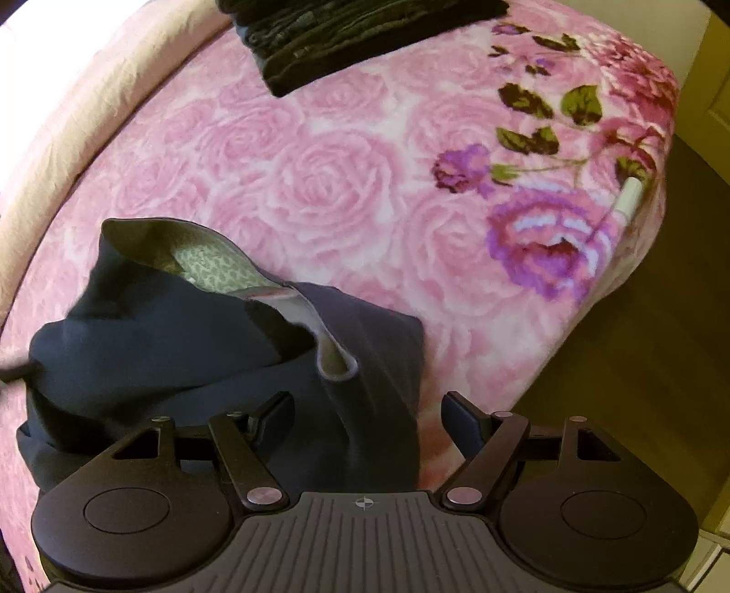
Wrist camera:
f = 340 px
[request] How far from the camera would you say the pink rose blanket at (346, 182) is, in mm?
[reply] 266 mm
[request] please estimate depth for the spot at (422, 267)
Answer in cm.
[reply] 22.9 cm
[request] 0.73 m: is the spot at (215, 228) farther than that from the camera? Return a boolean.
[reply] False
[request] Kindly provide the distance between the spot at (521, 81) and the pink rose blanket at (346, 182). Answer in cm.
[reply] 20.4 cm
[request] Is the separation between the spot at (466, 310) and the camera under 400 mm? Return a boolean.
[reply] True
